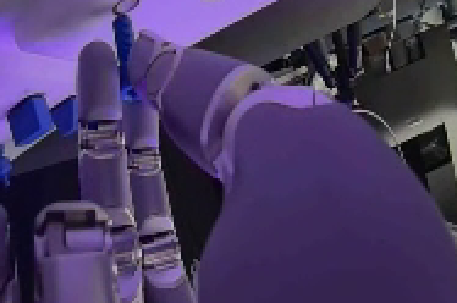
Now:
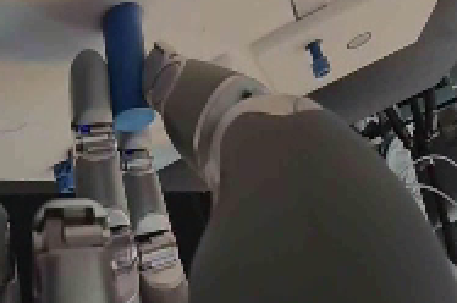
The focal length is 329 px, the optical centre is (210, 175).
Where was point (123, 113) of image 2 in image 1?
moved
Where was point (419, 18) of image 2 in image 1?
out of view
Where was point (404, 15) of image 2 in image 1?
out of view
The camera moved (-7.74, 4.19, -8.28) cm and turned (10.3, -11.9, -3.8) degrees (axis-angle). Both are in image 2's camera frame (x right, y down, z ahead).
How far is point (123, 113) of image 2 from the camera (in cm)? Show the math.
Same point in image 1: it moved, so can't triangulate
Estimated depth ~ 11.9 cm
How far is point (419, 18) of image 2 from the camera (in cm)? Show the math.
Same point in image 1: out of view, so can't triangulate
Estimated depth ~ 25.4 cm
